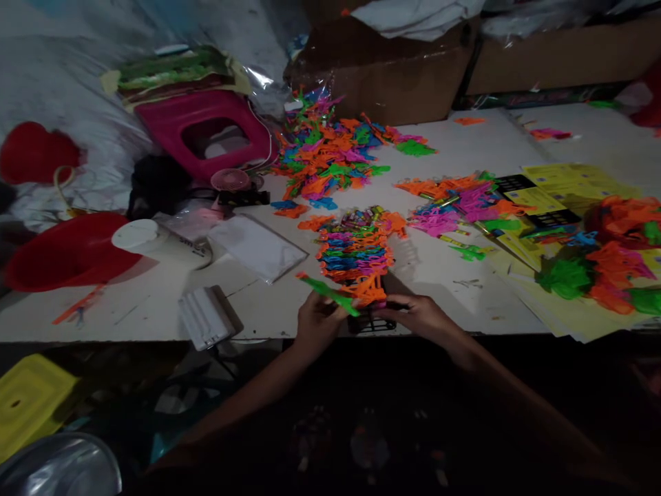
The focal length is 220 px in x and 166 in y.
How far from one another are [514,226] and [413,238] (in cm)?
21.3

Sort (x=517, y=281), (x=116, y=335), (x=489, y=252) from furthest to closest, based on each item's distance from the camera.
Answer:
(x=116, y=335), (x=489, y=252), (x=517, y=281)

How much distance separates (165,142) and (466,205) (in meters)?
0.77

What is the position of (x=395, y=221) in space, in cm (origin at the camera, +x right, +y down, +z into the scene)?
(14.8, -7.9, 49.0)

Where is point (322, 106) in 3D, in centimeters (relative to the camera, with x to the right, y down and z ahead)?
(-2.1, -52.7, 61.9)

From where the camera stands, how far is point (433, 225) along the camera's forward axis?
1.564 feet

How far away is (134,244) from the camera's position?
1.326 feet

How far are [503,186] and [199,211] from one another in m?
0.76

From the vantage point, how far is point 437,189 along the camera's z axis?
20.43 inches

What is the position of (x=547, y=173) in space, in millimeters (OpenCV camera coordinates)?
(545, -247, 517)

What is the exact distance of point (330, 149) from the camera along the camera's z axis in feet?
2.02

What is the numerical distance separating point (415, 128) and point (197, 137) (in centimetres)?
85.0

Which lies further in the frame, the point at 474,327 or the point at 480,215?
the point at 480,215

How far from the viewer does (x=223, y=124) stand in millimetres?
959

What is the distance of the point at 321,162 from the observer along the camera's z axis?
24.34 inches

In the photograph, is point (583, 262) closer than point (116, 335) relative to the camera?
Yes

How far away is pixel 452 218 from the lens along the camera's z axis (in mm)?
479

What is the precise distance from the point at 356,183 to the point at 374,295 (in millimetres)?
447

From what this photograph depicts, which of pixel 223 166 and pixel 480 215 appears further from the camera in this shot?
pixel 223 166

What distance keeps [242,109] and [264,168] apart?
193mm

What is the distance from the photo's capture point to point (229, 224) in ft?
1.91

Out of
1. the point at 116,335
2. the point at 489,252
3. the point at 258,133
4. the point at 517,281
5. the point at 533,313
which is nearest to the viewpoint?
the point at 533,313

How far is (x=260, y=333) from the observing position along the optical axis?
0.43 m
